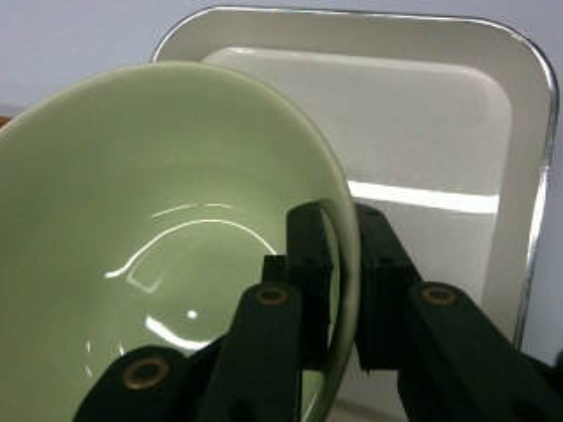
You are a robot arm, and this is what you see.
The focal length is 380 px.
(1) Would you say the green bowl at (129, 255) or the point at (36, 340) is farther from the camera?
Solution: The green bowl at (129, 255) is deeper.
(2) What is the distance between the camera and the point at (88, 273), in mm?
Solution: Its depth is about 165 millimetres.
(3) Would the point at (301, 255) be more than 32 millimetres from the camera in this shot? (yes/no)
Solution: Yes.
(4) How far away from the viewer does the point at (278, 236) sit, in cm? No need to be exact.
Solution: The depth is 15 centimetres.
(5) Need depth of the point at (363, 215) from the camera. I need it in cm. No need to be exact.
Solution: I'd say 10 centimetres.
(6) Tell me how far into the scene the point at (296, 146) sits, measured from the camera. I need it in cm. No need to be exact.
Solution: Approximately 11 centimetres.
